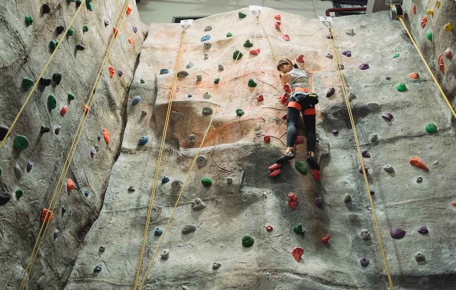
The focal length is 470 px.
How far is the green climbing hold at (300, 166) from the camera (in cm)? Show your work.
Edges: (301, 160), (301, 174)
True span ≈ 11.6 cm
Apparent span = 174 - 160 = 14 px
Distance = focal length · true span / apparent span = 470 · 11.6 / 14 = 389.4 cm
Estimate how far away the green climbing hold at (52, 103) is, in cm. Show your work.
Edges: (52, 94), (52, 109)
True span ≈ 12.4 cm
Apparent span = 109 - 94 = 15 px
Distance = focal length · true span / apparent span = 470 · 12.4 / 15 = 388.5 cm
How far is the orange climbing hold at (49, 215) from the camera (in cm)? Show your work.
Edges: (47, 208), (47, 221)
True span ≈ 9.9 cm
Apparent span = 221 - 208 = 13 px
Distance = focal length · true span / apparent span = 470 · 9.9 / 13 = 357.9 cm
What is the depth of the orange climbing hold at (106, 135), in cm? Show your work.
Edges: (104, 128), (108, 144)
True span ≈ 16.2 cm
Apparent span = √((108 - 104)² + (144 - 128)²) = 16 px
Distance = focal length · true span / apparent span = 470 · 16.2 / 16 = 475.9 cm
